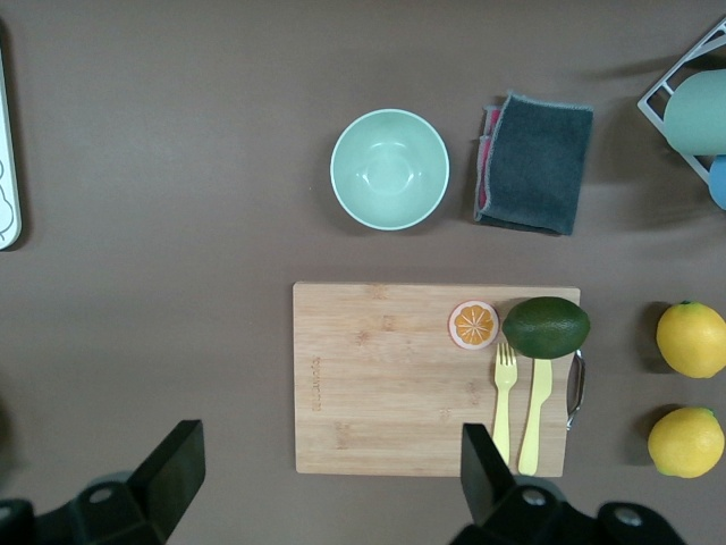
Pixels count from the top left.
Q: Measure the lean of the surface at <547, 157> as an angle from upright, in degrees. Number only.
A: 85
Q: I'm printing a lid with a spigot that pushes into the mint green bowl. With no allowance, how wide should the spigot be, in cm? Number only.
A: 11.1
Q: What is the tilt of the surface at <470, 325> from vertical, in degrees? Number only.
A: 89
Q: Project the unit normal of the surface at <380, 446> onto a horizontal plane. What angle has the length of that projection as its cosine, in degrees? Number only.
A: 89
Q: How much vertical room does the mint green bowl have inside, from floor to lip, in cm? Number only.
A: 4.0
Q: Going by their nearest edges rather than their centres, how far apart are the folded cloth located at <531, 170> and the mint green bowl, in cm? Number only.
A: 3.7
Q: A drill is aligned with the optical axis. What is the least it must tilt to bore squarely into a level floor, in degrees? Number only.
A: 8
